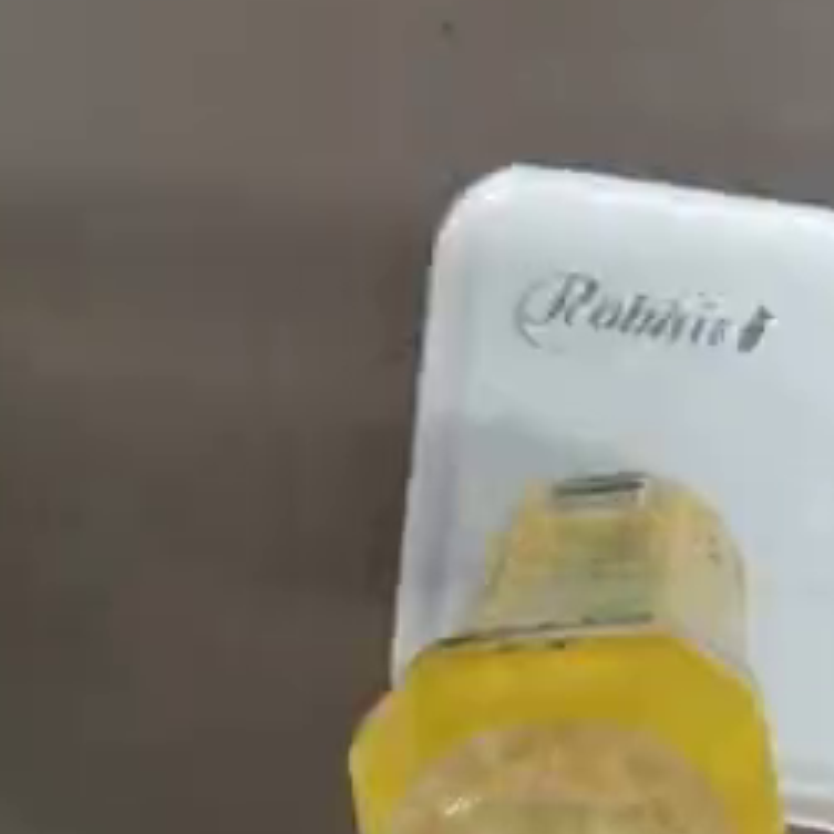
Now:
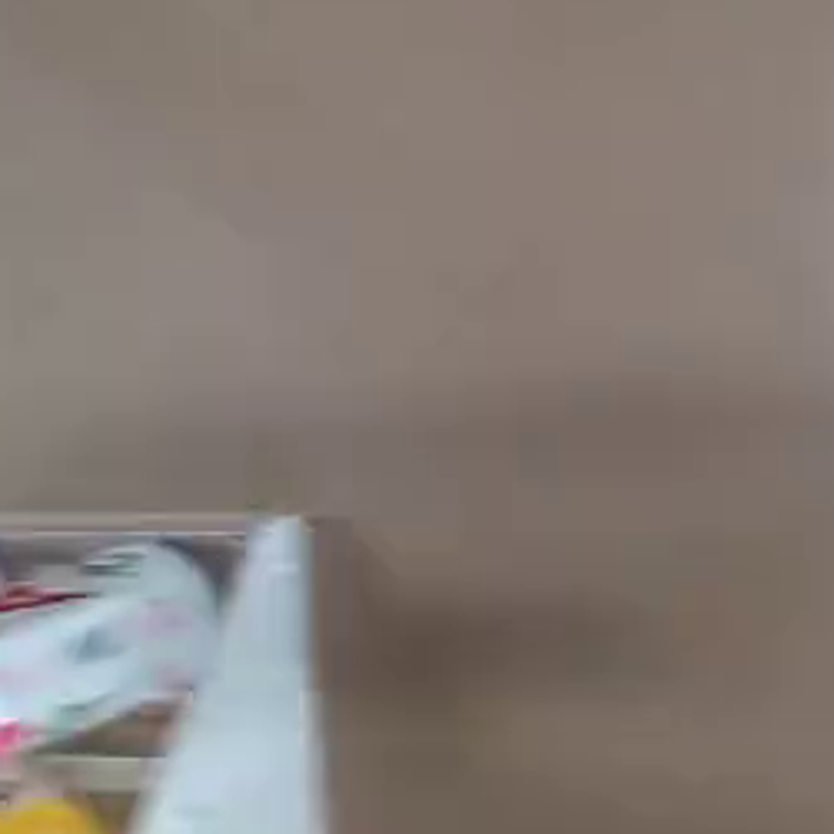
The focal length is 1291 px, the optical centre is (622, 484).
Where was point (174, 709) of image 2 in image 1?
out of view
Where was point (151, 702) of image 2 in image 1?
out of view
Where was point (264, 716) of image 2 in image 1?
out of view
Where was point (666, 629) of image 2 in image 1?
[154, 265]
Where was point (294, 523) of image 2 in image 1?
out of view
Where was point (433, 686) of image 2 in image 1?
out of view
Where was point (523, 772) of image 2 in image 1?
out of view
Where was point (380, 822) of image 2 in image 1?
out of view
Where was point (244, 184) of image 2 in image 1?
out of view
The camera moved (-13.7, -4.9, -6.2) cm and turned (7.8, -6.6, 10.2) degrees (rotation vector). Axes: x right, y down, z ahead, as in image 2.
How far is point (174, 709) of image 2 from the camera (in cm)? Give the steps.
Match in image 1: out of view, so can't triangulate
Depth ≈ 55.0 cm
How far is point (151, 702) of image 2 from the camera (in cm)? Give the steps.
Match in image 1: out of view, so can't triangulate
Depth ≈ 53.6 cm
